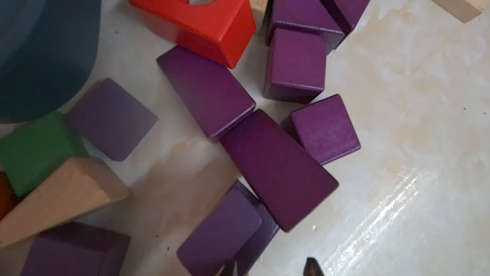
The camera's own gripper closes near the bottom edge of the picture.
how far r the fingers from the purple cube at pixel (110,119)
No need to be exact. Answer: 0.10 m
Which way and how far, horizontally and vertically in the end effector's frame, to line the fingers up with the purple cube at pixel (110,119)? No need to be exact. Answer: 0.08 m to the left, 0.03 m up
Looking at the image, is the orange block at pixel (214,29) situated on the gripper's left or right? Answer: left
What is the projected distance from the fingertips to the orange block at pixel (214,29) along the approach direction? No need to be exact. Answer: 0.07 m
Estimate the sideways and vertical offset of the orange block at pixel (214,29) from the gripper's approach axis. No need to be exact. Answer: 0.02 m to the left, 0.07 m up
